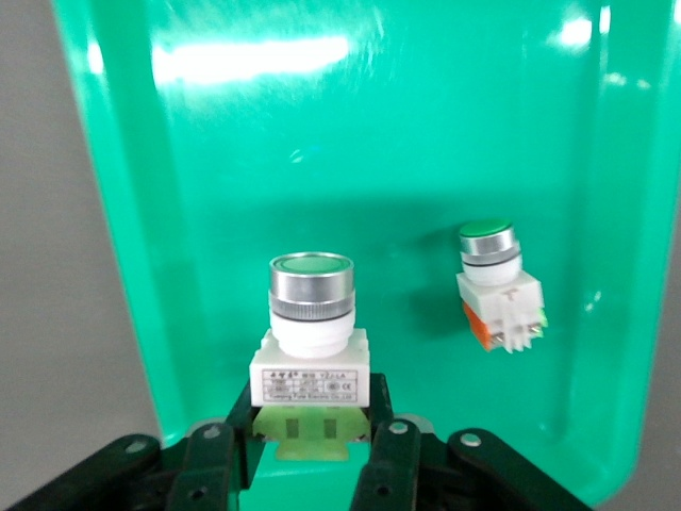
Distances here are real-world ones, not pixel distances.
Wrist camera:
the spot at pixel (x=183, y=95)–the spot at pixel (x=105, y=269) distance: 10.2 centimetres
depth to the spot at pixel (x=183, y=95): 19.6 centimetres
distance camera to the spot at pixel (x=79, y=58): 16.4 centimetres
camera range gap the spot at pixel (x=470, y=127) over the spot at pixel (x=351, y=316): 6.3 centimetres
